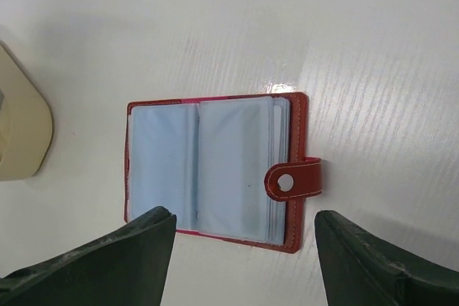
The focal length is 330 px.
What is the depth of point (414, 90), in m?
0.182
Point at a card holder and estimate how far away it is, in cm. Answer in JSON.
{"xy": [202, 155], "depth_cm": 23.9}
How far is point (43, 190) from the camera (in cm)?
35.1
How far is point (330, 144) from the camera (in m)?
0.205
